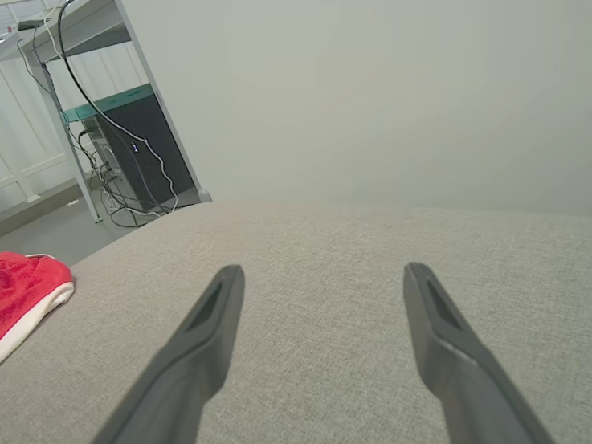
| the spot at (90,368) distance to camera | 32.0 centimetres |
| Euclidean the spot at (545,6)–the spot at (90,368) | 59.9 centimetres |
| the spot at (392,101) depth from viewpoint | 61.4 centimetres |
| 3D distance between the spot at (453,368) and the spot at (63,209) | 224.5 centimetres |
